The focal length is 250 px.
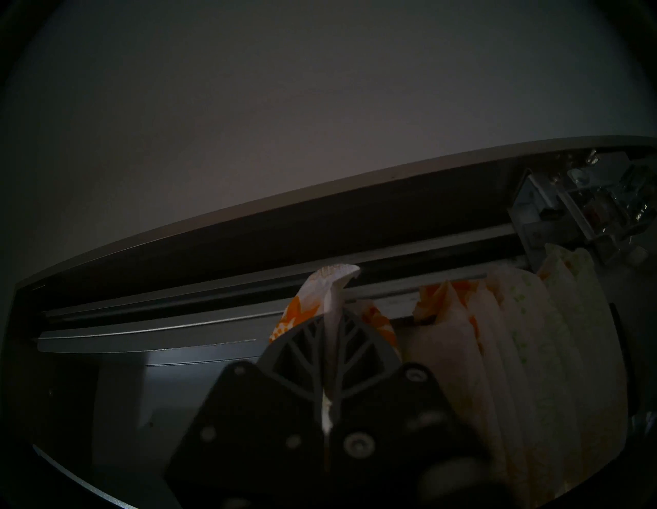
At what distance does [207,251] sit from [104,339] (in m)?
0.10

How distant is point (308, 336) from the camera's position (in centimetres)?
9.4

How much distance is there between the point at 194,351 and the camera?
0.449 feet

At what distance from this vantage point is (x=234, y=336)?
0.13m

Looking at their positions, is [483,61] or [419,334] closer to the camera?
[419,334]

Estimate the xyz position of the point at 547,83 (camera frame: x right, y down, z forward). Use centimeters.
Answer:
(27.4, -21.5, 23.7)

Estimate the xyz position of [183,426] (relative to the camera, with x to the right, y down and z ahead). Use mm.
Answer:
(-120, 143, 181)

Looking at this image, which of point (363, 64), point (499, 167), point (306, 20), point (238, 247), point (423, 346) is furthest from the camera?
point (363, 64)

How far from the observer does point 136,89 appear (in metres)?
0.28

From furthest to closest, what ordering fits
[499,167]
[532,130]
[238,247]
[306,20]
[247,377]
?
1. [306,20]
2. [532,130]
3. [238,247]
4. [499,167]
5. [247,377]

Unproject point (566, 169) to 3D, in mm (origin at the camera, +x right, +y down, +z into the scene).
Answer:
(129, -47, 112)

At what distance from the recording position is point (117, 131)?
322mm

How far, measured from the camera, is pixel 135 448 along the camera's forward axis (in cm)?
17.5

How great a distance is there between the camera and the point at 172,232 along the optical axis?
0.460 ft

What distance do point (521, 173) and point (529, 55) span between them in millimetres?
360

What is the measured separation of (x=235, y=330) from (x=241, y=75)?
33.3 cm

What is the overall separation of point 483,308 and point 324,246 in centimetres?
8.6

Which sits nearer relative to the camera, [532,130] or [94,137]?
[532,130]

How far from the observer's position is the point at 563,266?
0.08m

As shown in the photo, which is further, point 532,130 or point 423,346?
point 532,130

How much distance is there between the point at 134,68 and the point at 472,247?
0.44m

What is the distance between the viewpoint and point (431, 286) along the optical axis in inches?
4.06

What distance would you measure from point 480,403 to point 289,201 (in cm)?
11.8
